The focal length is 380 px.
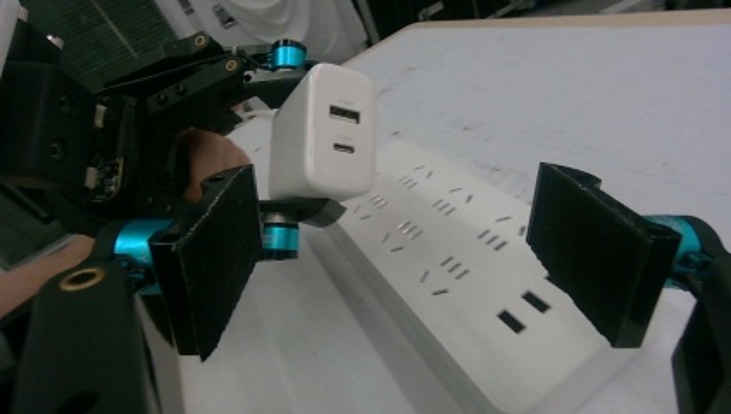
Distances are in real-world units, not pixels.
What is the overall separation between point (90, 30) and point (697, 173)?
2479 mm

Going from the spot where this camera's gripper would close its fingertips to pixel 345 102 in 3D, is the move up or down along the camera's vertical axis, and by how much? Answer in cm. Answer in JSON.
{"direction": "up", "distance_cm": 4.4}

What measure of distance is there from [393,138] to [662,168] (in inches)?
8.75

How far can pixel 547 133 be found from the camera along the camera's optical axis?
0.293 m

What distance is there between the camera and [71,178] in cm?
14.7

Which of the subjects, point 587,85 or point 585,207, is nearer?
point 585,207

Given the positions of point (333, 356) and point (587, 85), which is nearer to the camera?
point (333, 356)

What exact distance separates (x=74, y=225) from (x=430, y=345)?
17.3cm

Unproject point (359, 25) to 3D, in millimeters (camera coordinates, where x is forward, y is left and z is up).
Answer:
(1712, 26, 831)

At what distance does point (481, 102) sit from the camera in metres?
0.370

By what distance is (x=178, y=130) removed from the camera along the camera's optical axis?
17.7 cm

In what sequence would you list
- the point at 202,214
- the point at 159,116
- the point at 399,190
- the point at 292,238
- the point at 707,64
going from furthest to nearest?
1. the point at 707,64
2. the point at 399,190
3. the point at 159,116
4. the point at 292,238
5. the point at 202,214

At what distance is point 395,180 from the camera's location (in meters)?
0.268

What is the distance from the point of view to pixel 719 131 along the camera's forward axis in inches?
9.08

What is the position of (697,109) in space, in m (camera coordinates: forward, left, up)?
(0.252, -0.225, 0.065)

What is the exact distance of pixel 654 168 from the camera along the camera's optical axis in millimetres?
228

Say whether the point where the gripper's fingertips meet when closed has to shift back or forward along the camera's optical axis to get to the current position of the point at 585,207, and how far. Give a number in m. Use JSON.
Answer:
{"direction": "back", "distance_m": 0.028}

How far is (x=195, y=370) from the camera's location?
0.243 m

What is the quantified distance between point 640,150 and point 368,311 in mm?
204

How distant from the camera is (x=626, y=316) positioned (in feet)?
0.241

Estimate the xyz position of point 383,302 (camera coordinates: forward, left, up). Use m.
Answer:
(0.225, -0.011, -0.058)

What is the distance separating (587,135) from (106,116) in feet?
0.976

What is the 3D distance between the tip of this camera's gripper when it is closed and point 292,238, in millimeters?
50

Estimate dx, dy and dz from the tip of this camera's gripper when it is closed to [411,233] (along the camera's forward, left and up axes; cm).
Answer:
(10.8, -1.8, -1.0)

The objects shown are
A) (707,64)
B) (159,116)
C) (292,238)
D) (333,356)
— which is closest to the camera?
(292,238)

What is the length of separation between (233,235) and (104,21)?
2394 mm

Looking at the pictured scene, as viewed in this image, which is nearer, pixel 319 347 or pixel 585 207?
pixel 585 207
